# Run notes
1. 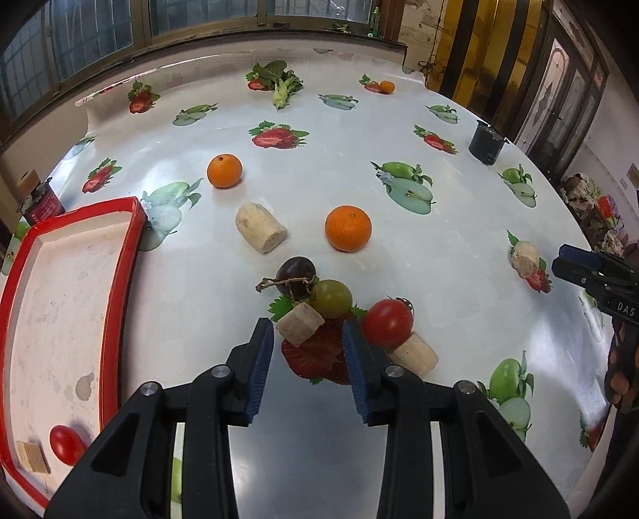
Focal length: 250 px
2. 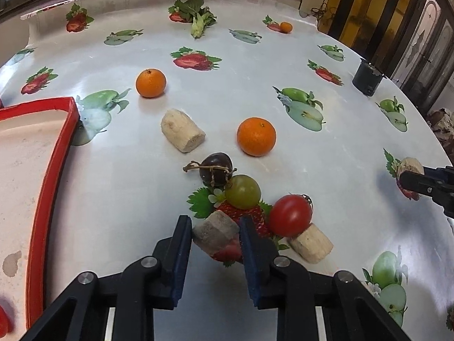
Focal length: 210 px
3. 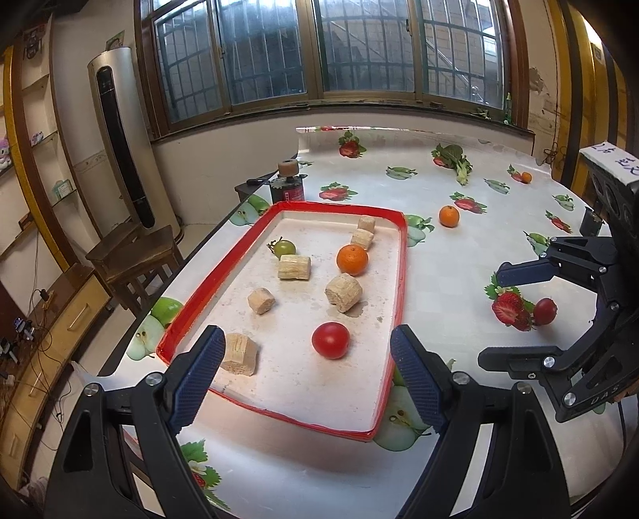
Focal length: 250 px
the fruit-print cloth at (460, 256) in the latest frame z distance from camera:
11.5 in.
